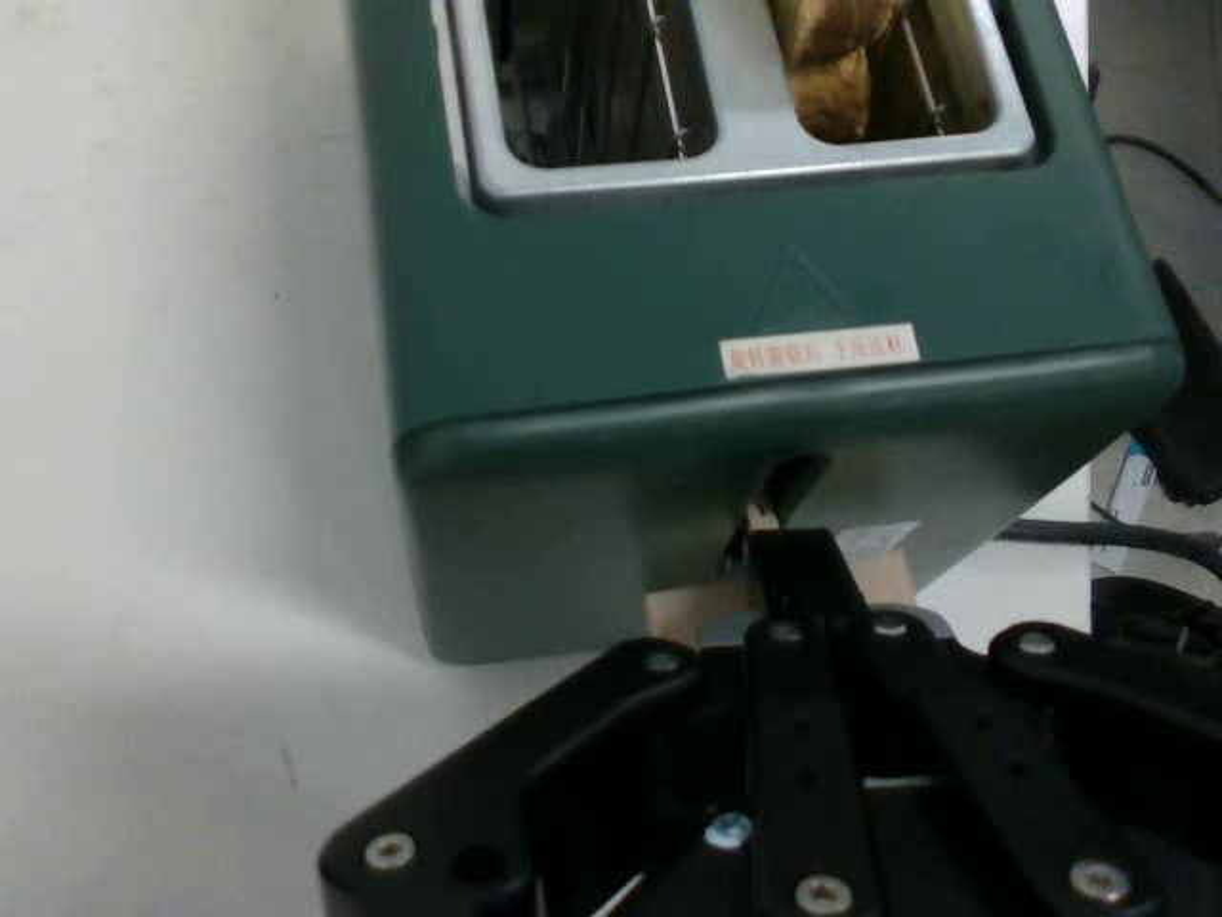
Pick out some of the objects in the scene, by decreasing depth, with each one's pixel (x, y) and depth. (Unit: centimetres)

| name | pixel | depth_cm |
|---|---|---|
| bread slice | [831, 100] | 20.4 |
| green toaster | [632, 304] | 17.3 |

